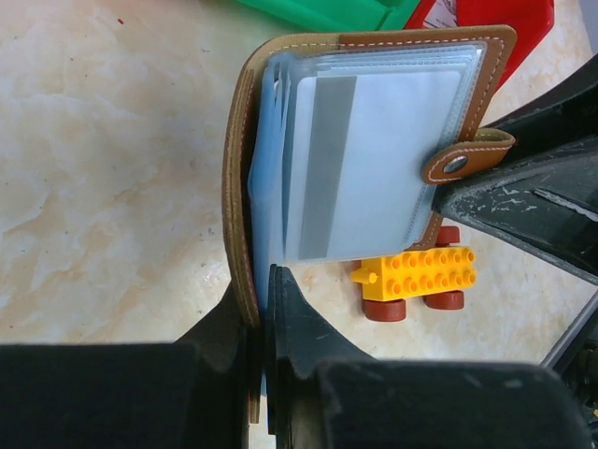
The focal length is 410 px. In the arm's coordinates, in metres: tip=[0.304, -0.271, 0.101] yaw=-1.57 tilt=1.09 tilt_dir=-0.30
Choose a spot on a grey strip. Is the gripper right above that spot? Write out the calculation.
Grey strip: pixel (334, 93)
Going straight down, the gripper lands at: (188, 278)
Offset right in the image: about 0.002 m
Offset up in the image: about 0.055 m
Image right, in the arm's axes = (cos(yaw), sin(yaw)) = (cos(-1.57), sin(-1.57)) = (0.001, -1.000)
Image up, in the arm's axes = (-sin(yaw), cos(yaw)) = (1.000, 0.001)
Move = offset right * image right + offset up * image up = 0.002 * (0.001, -1.000) + 0.055 * (1.000, 0.001) = (0.055, -0.002) m
Goal = tip + move = (0.304, -0.271) + (0.055, -0.002) = (0.359, -0.273) m
Distance to move = sqrt(0.055^2 + (-0.002)^2) = 0.055 m
Lined up (within 0.02 m)? 0.055 >= 0.02, so no
